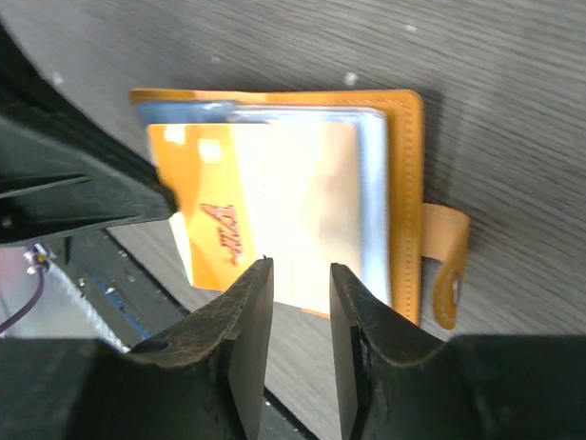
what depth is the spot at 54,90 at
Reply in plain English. Close to 7.1 inches.
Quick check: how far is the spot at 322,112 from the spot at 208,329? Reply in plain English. Close to 3.4 inches.
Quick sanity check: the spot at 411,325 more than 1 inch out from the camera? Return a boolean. True
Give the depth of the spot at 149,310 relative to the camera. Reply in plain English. The spot at 149,310 sits about 13.3 inches away.
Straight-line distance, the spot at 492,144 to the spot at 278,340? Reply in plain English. approx 6.2 inches
